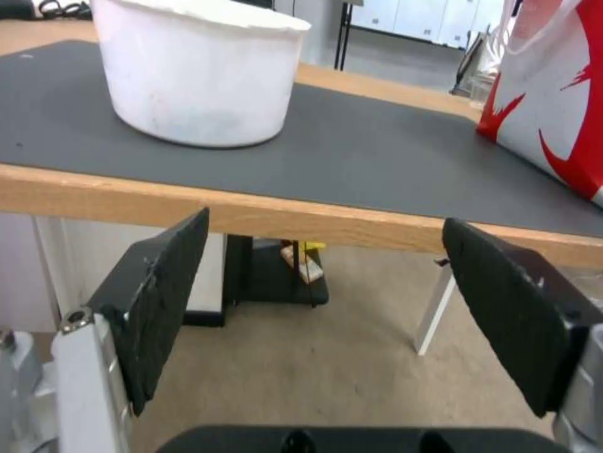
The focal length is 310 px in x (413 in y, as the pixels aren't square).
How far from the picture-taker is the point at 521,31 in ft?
1.449

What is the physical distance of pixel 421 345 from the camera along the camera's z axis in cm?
127.4

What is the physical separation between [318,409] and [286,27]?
3.125ft

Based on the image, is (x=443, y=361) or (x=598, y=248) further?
(x=443, y=361)

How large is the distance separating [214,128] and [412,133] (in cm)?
32.9

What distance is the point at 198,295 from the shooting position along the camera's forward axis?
44.91 inches

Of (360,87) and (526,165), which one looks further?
(360,87)

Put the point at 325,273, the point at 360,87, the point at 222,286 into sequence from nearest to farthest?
the point at 360,87 → the point at 222,286 → the point at 325,273

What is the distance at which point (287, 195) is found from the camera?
0.285 meters

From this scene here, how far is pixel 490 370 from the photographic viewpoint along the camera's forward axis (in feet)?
4.227

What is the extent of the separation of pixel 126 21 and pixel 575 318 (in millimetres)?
316

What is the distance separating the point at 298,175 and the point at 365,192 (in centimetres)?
7.2

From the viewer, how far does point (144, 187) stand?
0.260 metres

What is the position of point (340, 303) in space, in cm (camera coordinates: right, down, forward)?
(17.9, 26.0, 141.1)

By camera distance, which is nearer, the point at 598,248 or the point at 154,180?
the point at 154,180

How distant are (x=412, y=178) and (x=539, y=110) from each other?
0.768 ft

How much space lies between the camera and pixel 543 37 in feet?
1.324

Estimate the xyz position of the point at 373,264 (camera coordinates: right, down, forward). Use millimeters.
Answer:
(399, 149, 1690)

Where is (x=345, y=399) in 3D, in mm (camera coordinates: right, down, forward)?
(156, 451, 1067)

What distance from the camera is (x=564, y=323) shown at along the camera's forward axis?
2.94 inches

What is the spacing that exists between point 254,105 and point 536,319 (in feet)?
0.927

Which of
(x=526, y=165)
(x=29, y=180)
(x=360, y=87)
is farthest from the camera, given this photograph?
(x=360, y=87)

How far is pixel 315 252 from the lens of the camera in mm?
1516
